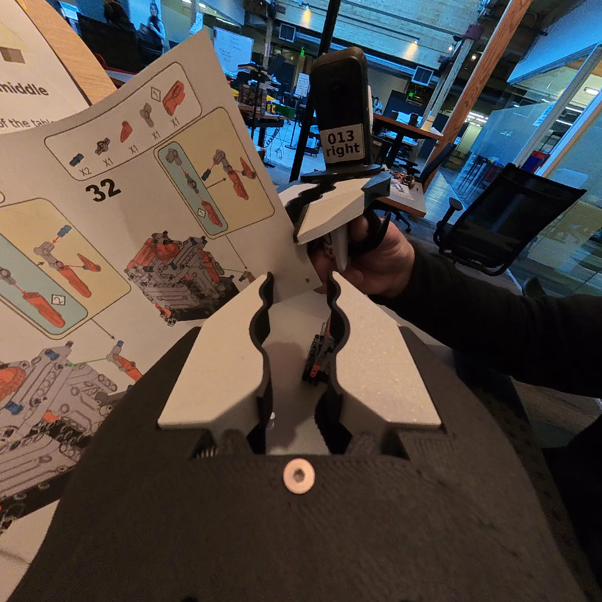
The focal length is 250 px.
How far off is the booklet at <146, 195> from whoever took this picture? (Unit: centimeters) The camera is 11.7 cm from the booklet at <146, 195>.
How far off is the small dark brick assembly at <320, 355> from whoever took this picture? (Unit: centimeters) The camera is 32.5 cm from the small dark brick assembly at <320, 355>.
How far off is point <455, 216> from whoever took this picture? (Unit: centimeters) The camera is 399.6 cm from point <455, 216>.
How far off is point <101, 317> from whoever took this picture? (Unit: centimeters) The camera is 10.9 cm from point <101, 317>.
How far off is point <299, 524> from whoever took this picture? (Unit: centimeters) The camera is 4.3 cm from point <299, 524>.
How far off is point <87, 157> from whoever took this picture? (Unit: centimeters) The camera is 11.0 cm from point <87, 157>.
